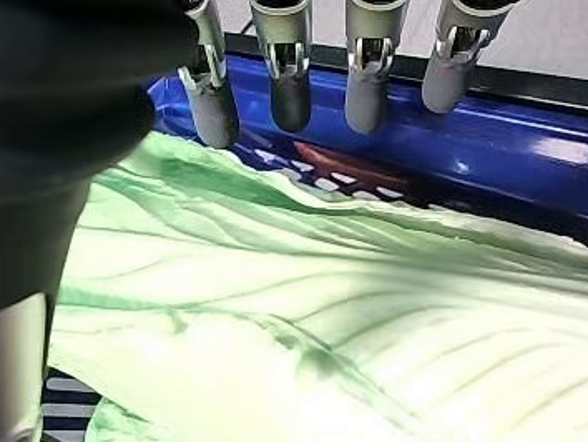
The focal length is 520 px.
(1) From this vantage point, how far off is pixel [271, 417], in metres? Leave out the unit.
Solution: 0.130
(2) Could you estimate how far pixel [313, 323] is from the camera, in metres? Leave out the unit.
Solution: 0.133
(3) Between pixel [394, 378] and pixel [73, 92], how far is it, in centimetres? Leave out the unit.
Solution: 9.3
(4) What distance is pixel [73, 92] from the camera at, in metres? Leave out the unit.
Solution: 0.053
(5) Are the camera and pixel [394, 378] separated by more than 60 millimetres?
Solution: yep
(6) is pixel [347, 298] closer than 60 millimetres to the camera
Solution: nope
